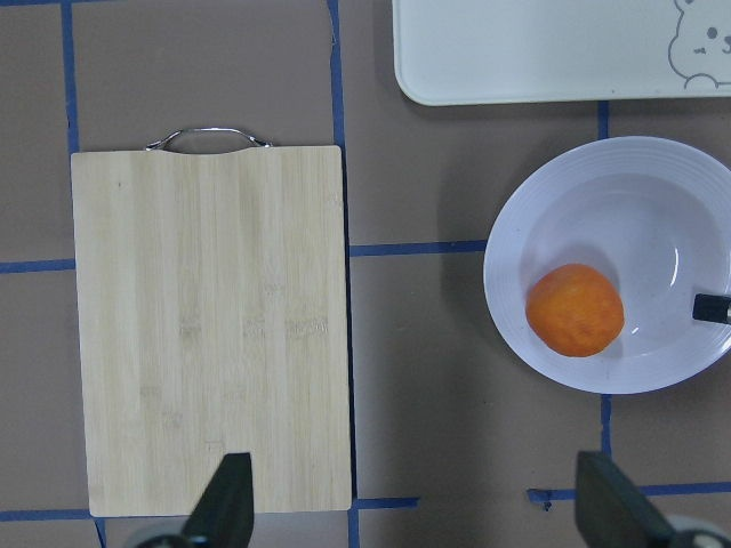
Say the depth of the white round plate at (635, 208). Use cm. No need to be exact. Answer in a sentence. The camera sees the white round plate at a depth of 48 centimeters.
How far forward is the orange, measured from the fingertips along where the gripper points? Use cm. No need to be exact. Answer in a sentence. Along the tool axis, the orange sits beyond the tool tip by 28 centimeters.
What's the left-right separation from the fingertips to the white round plate? Use cm. No need to be exact. Answer in a sentence. Seen from the wrist camera, the white round plate is offset from the fingertips by 23 centimeters right.
How much do the fingers need to go left or right to get in line with the orange? Use cm. No need to be exact. Answer in a sentence. To be in line with the orange, the fingertips should slide 16 centimeters right.
